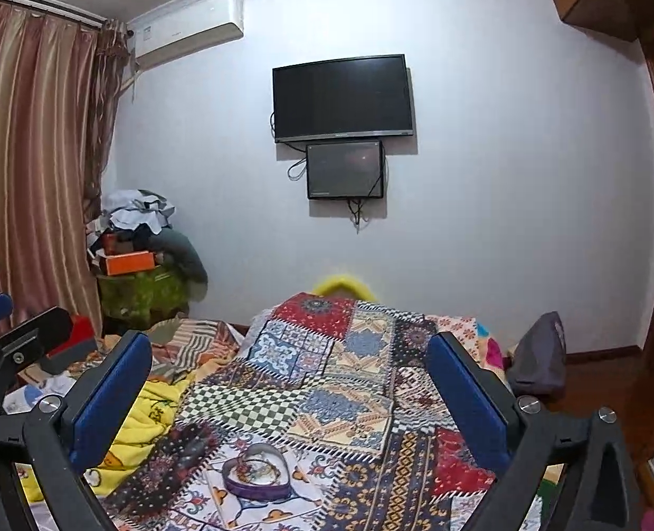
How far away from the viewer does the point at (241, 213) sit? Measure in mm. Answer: about 1839 mm
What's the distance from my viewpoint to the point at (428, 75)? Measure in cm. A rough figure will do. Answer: about 144 cm
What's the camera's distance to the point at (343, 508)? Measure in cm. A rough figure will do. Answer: about 37 cm
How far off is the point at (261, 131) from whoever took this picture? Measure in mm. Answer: about 1707 mm
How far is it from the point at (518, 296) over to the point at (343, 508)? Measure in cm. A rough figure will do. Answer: about 159 cm
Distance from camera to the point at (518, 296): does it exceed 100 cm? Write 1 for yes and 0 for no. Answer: 1
